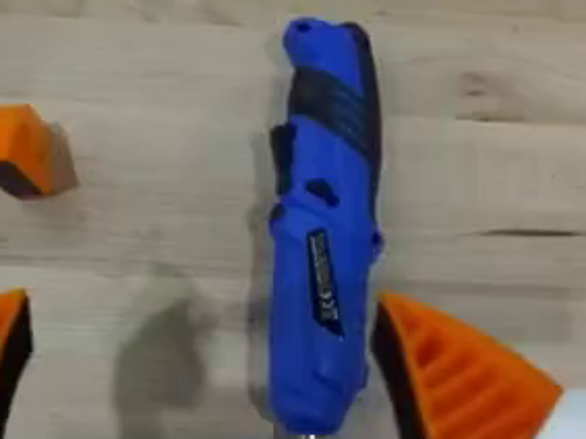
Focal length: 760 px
- pixel (183,199) distance to camera: 39.7 centimeters
- pixel (119,431) range from camera: 37.5 centimeters
- pixel (216,326) z distance from camera: 38.9 centimeters
- pixel (502,27) distance to camera: 43.0 centimeters
- pixel (340,17) distance to camera: 42.1 centimeters
- lens-to-pixel (415,280) distance: 40.5 centimeters
- pixel (539,121) z distance from camera: 42.5 centimeters
